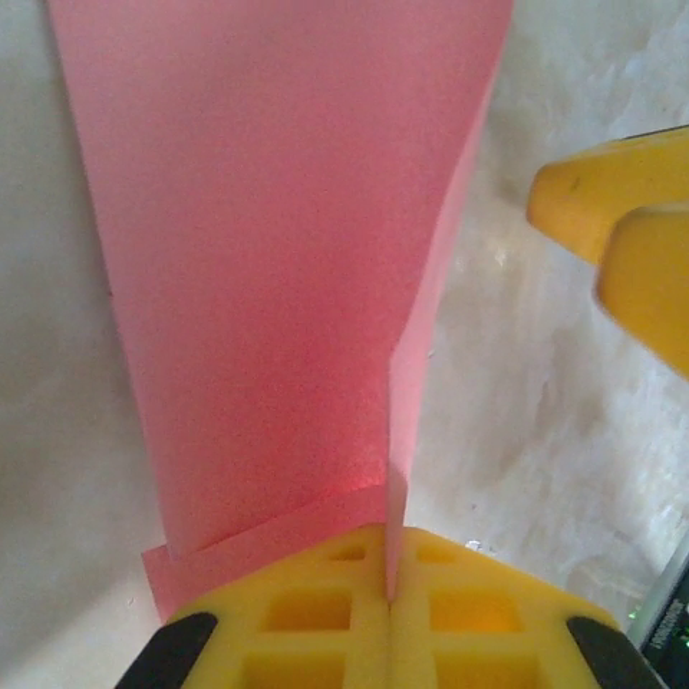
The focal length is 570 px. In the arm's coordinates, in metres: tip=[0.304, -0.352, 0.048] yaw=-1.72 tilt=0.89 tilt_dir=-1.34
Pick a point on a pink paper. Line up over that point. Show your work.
Pink paper: pixel (276, 147)
Going straight down, the gripper lands at: (279, 503)
Error right in the picture ≈ 0.000 m
Error up in the picture ≈ 0.069 m
Picture right, in the arm's axes = (cos(yaw), sin(yaw)) = (cos(-1.72), sin(-1.72)) = (-0.149, -0.989)
Picture up, in the arm's axes = (-sin(yaw), cos(yaw)) = (0.989, -0.149)
Move = error right × picture right + error up × picture up = 0.000 × (-0.149, -0.989) + 0.069 × (0.989, -0.149) = (0.068, -0.010) m
Goal = tip + move = (0.304, -0.352) + (0.068, -0.010) = (0.372, -0.362) m
Distance to move = √(0.068² + (-0.010)²) = 0.069 m
Lined up to begin with (within 0.02 m)? 0.069 ≥ 0.02, so no
